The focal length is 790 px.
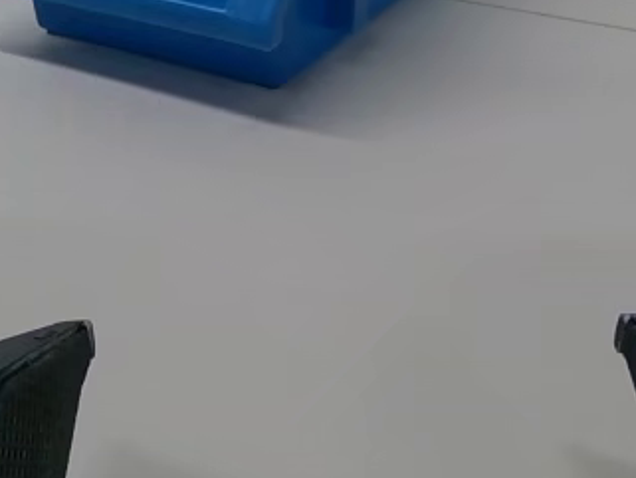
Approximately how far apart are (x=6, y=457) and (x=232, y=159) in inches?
5.70

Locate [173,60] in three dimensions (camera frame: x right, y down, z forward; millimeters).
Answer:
(-46, -57, 250)

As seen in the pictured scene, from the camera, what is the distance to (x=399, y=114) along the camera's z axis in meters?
0.232

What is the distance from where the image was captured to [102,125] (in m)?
0.222

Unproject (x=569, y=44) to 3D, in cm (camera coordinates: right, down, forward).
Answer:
(8.6, -6.7, 27.6)

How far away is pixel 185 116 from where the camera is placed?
0.746 feet

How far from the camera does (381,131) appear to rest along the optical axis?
0.223 metres

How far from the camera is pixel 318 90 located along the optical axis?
0.242 m

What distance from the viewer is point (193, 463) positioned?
120 millimetres

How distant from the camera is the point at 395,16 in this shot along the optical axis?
294 mm

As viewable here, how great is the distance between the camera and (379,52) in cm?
26.6

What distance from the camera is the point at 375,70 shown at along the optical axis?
0.834ft

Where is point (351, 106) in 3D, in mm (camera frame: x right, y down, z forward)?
(10, -39, 235)
